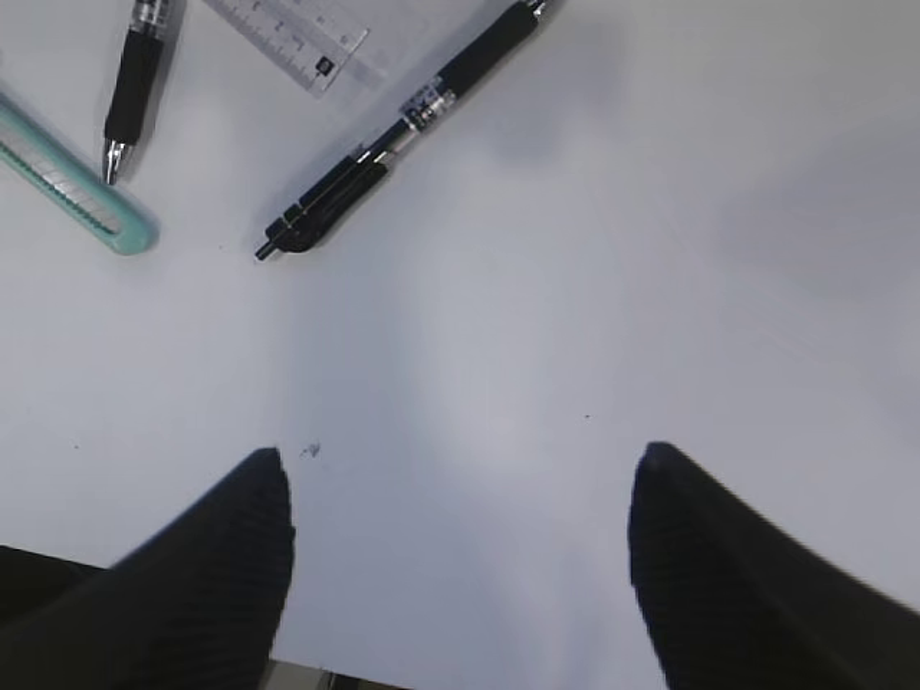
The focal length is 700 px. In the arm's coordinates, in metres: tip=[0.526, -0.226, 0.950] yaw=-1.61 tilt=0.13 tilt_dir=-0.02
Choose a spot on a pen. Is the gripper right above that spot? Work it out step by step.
Pen: pixel (308, 222)
Where the gripper would land: (449, 263)
Gap right in the image ≈ -0.052 m
Gap up in the image ≈ 0.017 m
Image right, in the arm's axes = (cos(yaw), sin(yaw)) = (cos(-1.61), sin(-1.61)) = (-0.039, -0.999)
Image up, in the arm's axes = (-sin(yaw), cos(yaw)) = (0.999, -0.039)
Move = gap right × image right + gap up × image up = -0.052 × (-0.039, -0.999) + 0.017 × (0.999, -0.039) = (0.019, 0.051) m
New position = tip + move = (0.526, -0.226) + (0.019, 0.051) = (0.545, -0.175) m
Distance to move = √(0.019² + 0.051²) = 0.054 m
Lined up (within 0.02 m)? 0.054 ≥ 0.02, so no
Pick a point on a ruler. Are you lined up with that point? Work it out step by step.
Ruler: pixel (311, 36)
Where the gripper would land: (449, 263)
Gap right in the image ≈ -0.045 m
Gap up in the image ≈ 0.079 m
Image right, in the arm's axes = (cos(yaw), sin(yaw)) = (cos(-1.61), sin(-1.61)) = (-0.039, -0.999)
Image up, in the arm's axes = (-sin(yaw), cos(yaw)) = (0.999, -0.039)
Move = gap right × image right + gap up × image up = -0.045 × (-0.039, -0.999) + 0.079 × (0.999, -0.039) = (0.081, 0.042) m
New position = tip + move = (0.526, -0.226) + (0.081, 0.042) = (0.607, -0.184) m
Distance to move = √(0.081² + 0.042²) = 0.091 m
Lined up (within 0.02 m)? 0.091 ≥ 0.02, so no
